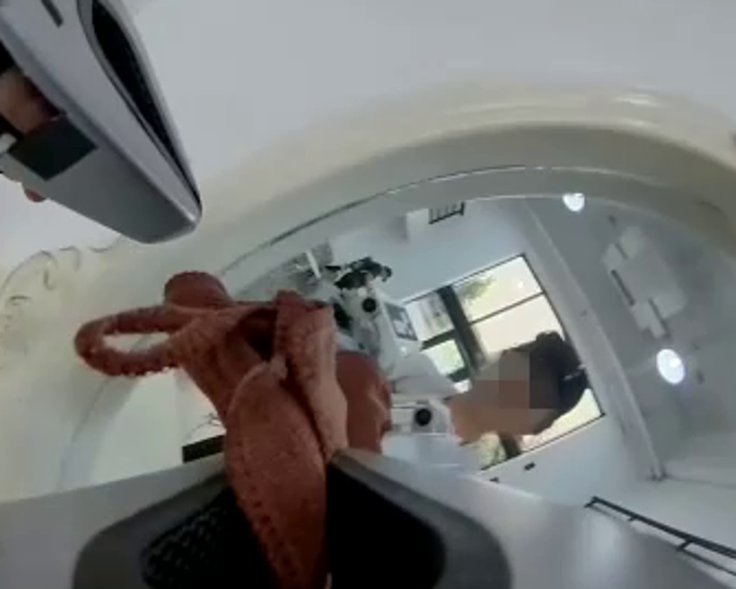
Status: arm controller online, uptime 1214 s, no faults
**Question:** Given the dark red cloth @ <271, 453> and the spot at <31, 229>, return the one closer to the camera.
**Answer:** the dark red cloth @ <271, 453>

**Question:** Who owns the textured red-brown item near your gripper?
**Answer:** I can't tell who owns it from this photo.

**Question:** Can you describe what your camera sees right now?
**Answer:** A crumpled, textured red-brown item that looks like cloth is at my gripper, in front of a curved, pale rim. Beyond it is a bright room with a window, ceiling lights, white robot-like equipment and a person with dark hair whose face is blurred out.

**Question:** Measure the dark red cloth @ <271, 453> to the spot at <31, 229>, straight line.
**Answer:** 38.1 centimetres

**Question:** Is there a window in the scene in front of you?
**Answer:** Yes, there is.

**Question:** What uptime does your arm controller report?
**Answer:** My arm controller reports an uptime of 1214 s.

**Question:** Can you tell if the spot at <534, 56> is more than 10 centimetres away from the camera?
**Answer:** yep

